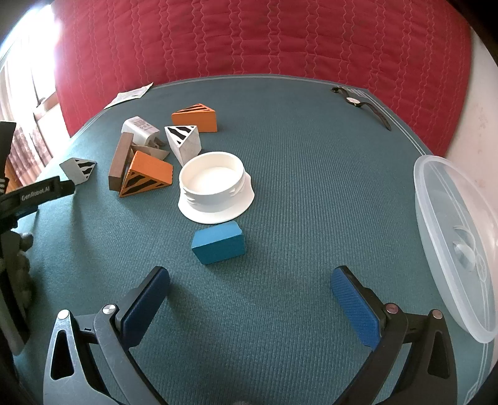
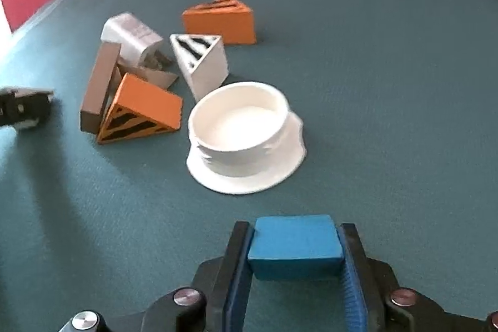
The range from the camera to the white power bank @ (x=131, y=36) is twenty-three centimetres.
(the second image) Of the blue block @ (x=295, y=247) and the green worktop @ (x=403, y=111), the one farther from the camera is the green worktop.
